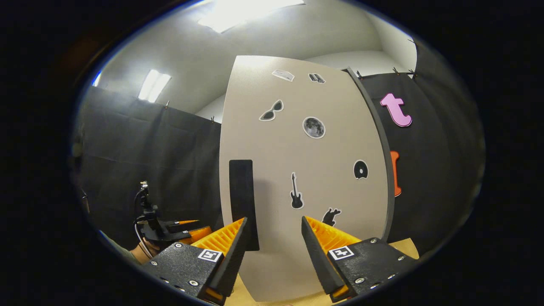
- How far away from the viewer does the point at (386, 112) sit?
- Roughly 64.0 cm.
